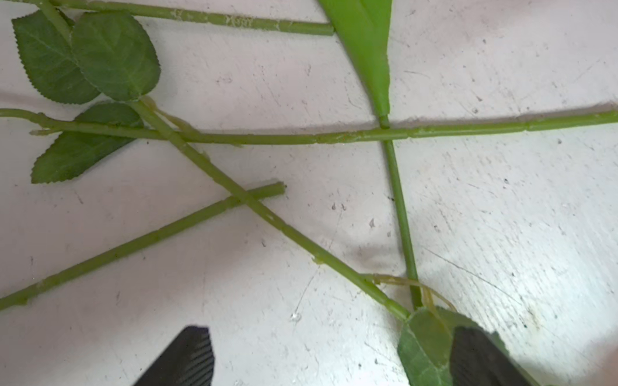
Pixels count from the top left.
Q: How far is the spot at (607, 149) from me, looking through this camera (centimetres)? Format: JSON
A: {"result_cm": 18.9}
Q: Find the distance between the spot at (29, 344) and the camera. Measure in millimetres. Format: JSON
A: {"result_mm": 201}
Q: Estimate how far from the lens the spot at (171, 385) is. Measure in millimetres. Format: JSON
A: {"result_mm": 83}
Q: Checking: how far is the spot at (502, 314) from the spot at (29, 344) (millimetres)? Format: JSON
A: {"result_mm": 223}
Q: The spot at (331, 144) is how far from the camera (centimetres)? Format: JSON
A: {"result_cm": 19.3}
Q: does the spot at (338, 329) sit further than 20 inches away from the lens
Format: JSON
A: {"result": false}
